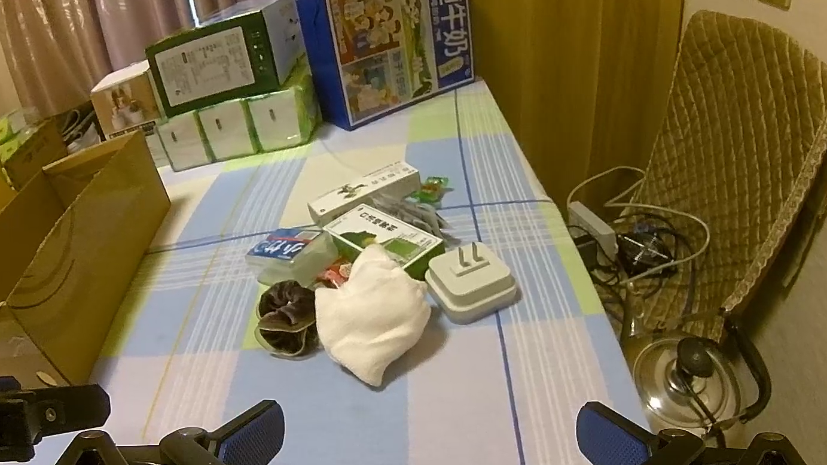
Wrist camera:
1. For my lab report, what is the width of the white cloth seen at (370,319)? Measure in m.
About 0.085m
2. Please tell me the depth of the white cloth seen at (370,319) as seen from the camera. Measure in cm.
About 32.5cm
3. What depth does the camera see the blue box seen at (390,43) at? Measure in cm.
About 61.8cm
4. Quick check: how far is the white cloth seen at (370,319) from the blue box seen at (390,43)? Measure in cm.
About 50.4cm
